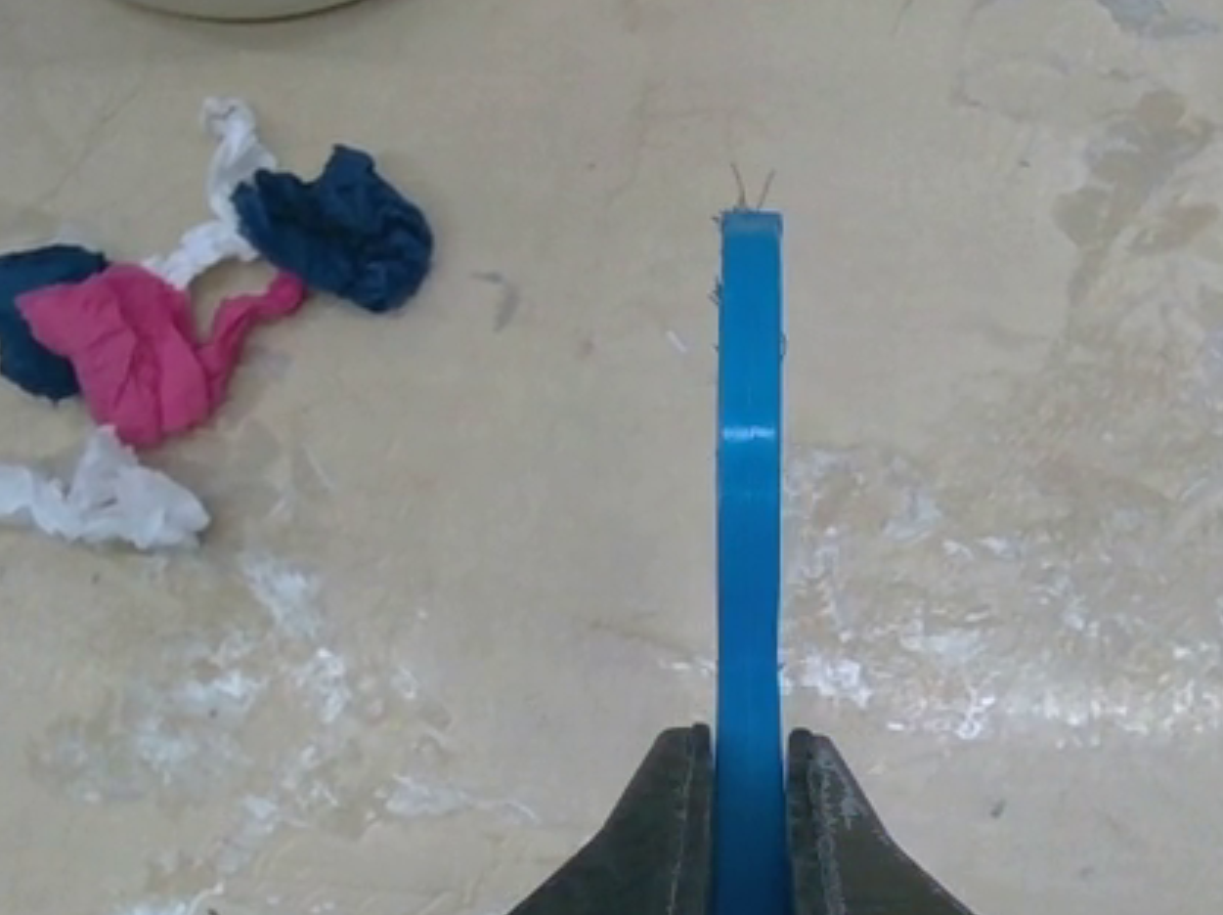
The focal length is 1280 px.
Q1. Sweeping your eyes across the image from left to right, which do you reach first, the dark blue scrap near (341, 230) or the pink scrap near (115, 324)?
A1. the pink scrap

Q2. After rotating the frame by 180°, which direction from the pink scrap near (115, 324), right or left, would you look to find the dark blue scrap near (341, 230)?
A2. left

